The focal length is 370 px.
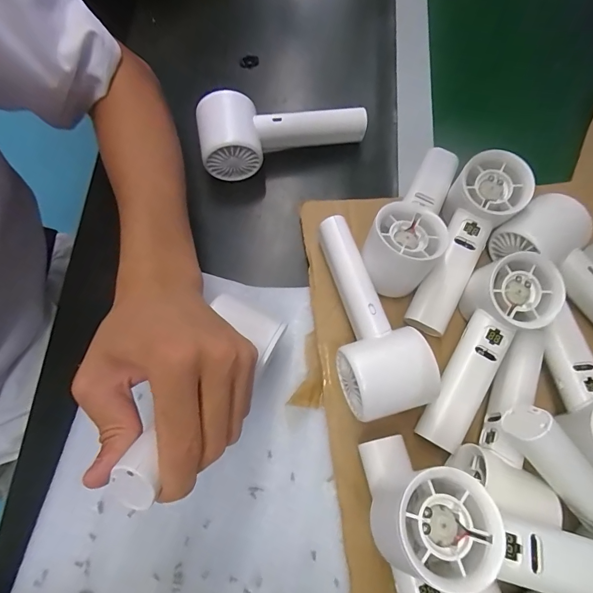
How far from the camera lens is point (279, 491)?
0.919ft

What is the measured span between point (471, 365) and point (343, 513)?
143 millimetres

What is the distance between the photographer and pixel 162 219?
268 millimetres

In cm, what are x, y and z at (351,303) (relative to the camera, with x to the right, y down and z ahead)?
(4.2, 0.5, 28.7)

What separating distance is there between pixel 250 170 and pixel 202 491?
11.15 inches

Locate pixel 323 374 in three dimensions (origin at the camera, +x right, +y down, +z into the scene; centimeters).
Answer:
(2.2, 6.3, 29.9)

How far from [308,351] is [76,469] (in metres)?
0.20

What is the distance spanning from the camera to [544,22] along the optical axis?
72.8 centimetres

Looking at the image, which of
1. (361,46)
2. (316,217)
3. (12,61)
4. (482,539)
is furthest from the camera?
(361,46)

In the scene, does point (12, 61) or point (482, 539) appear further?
point (12, 61)

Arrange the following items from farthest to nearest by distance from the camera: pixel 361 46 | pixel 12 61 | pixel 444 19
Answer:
pixel 444 19 → pixel 361 46 → pixel 12 61

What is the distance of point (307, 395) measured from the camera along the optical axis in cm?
29.1

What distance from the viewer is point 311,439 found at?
291 mm

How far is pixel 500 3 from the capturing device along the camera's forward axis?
0.73m

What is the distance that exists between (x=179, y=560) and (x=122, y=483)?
0.13m

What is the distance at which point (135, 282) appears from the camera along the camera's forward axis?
22.9 cm

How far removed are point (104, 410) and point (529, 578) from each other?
0.24m

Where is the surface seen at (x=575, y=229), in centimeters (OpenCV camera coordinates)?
(22.4, -5.4, 30.0)

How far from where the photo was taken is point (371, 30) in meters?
0.46

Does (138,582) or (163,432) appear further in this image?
(138,582)

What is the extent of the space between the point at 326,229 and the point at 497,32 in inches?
32.46

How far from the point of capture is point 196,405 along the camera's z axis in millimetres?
183

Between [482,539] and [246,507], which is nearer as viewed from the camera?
[482,539]
